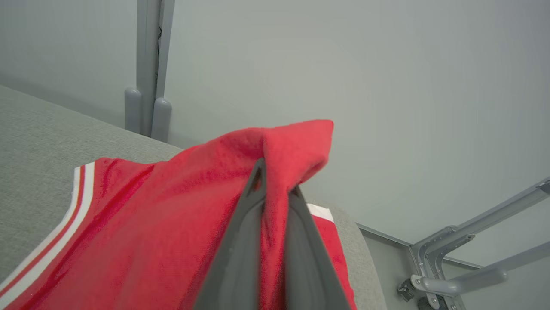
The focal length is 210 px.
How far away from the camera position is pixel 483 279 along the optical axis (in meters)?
0.570

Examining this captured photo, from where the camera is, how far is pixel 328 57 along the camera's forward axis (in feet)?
1.408

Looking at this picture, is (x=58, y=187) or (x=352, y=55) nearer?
(x=58, y=187)

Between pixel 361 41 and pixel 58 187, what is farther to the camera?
pixel 361 41

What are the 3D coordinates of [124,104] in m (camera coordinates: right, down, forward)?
(-0.378, -0.122, 0.527)

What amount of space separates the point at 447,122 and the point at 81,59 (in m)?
0.873

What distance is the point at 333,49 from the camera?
41.9 cm

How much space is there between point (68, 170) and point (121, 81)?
38.4 centimetres

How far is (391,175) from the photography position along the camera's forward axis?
0.645m

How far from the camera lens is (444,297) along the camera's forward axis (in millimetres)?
634

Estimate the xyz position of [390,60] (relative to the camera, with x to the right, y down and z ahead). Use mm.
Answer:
(240, -190, 425)

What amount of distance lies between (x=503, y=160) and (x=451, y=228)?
303 millimetres

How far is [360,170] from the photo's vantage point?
2.091 feet

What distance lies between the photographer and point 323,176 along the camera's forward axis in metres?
0.659

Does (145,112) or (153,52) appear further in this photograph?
(145,112)

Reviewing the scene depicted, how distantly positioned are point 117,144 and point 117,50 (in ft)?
1.063

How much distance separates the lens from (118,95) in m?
0.510
